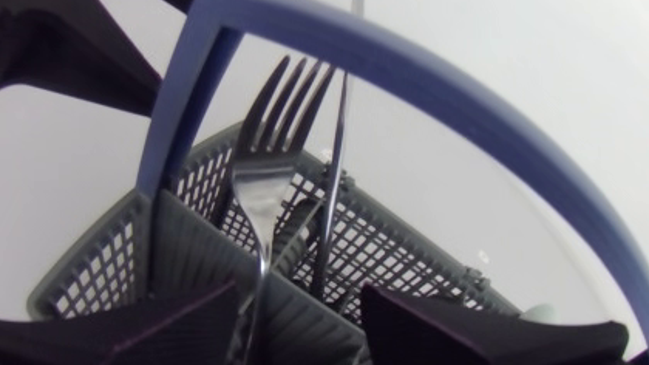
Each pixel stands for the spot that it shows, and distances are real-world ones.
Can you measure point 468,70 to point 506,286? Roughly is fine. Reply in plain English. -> Straight line: 42 cm.
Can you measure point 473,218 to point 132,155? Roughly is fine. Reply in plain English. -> Looks like 43 cm.
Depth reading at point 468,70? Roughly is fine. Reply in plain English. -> 62 cm.
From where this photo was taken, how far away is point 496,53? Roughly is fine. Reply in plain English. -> 57 cm or so.
